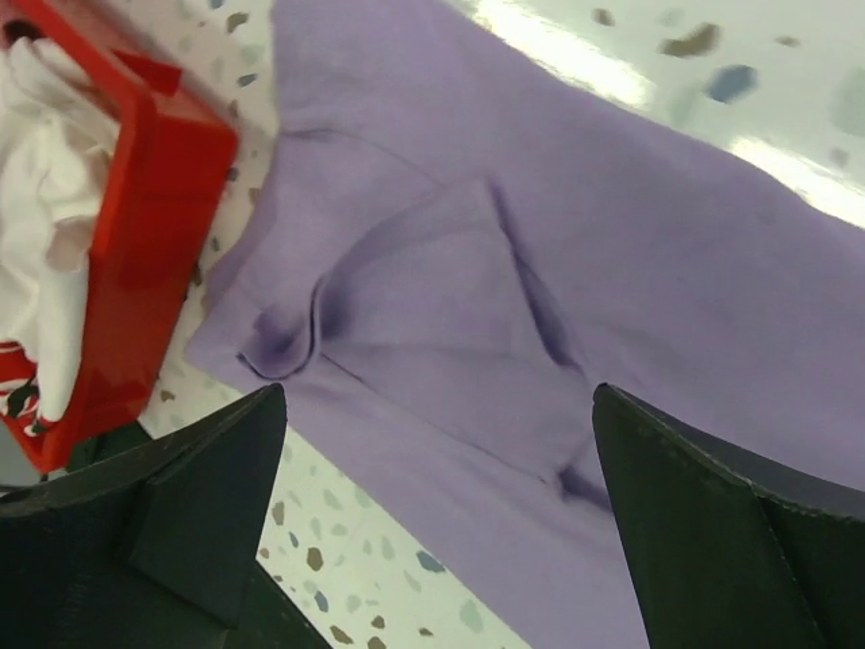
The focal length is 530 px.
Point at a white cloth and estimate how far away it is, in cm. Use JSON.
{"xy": [58, 138], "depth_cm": 30.9}
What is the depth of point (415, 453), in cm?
29.8
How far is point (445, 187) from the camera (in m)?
0.263
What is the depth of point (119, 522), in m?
0.072
